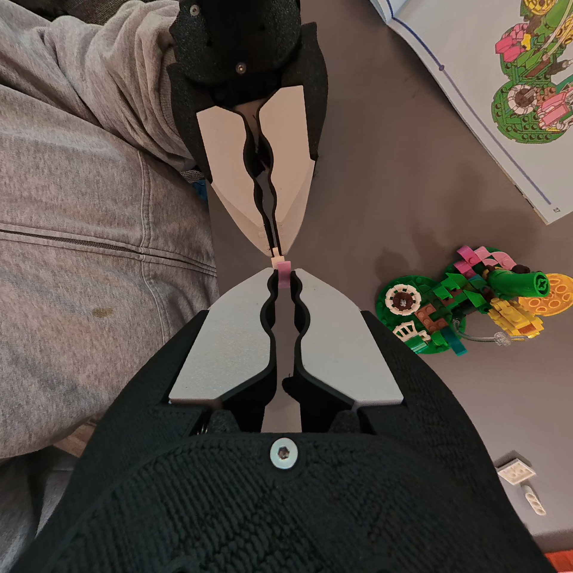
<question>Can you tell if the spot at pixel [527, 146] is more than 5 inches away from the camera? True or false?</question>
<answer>true</answer>
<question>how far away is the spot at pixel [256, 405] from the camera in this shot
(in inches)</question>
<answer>2.9 inches</answer>
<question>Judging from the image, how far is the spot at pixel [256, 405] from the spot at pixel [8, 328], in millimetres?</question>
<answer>235 millimetres</answer>
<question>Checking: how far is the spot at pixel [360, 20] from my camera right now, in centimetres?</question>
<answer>19.0 centimetres</answer>
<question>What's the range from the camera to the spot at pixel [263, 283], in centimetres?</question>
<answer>11.1 centimetres</answer>
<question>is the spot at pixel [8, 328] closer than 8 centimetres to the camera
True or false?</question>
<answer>false</answer>
